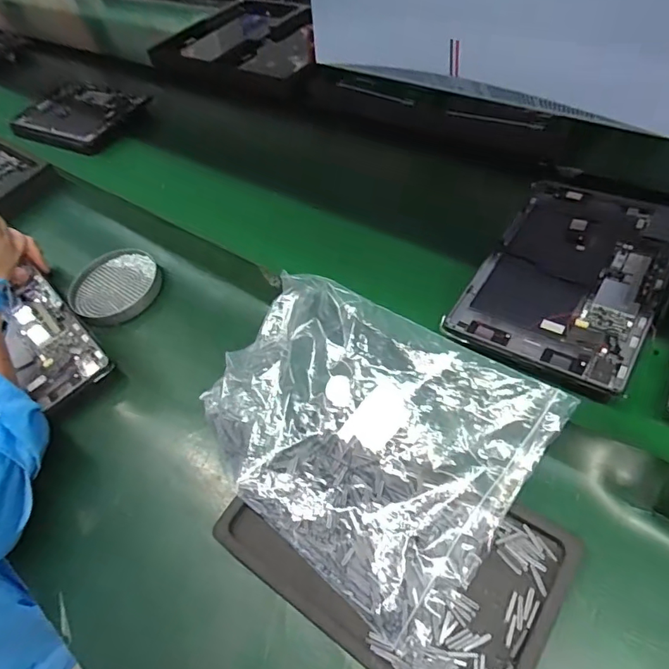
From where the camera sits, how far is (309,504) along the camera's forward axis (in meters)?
0.372

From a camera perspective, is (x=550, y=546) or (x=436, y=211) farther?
(x=436, y=211)

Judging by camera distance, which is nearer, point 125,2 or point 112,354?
point 112,354

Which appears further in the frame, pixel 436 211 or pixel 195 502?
pixel 436 211

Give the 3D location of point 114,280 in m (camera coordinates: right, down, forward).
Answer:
(-0.286, -0.070, 0.620)

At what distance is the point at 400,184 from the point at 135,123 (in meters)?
0.541

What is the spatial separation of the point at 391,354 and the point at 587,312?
0.199 metres

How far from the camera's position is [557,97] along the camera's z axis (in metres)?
0.677

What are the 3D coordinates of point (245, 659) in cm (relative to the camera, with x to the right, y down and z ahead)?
(-6.5, 24.0, 34.1)

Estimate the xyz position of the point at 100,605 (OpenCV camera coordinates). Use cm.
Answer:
(-19.2, 22.3, 38.3)

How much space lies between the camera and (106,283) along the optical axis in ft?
2.034

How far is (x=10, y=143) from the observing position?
2.901 feet

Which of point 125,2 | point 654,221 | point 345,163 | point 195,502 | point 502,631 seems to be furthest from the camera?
point 125,2

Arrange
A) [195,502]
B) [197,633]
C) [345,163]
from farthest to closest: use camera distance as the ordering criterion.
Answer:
[345,163], [195,502], [197,633]

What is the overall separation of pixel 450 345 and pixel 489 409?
68mm

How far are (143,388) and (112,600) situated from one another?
0.207m

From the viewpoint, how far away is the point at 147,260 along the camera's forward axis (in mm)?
619

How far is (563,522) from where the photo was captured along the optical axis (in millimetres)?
365

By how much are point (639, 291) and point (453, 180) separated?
62.9cm

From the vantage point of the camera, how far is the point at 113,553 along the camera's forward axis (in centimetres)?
40.5

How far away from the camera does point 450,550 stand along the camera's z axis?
1.102 ft

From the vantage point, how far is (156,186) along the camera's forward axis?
3.025 feet

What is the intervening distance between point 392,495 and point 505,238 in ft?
1.059
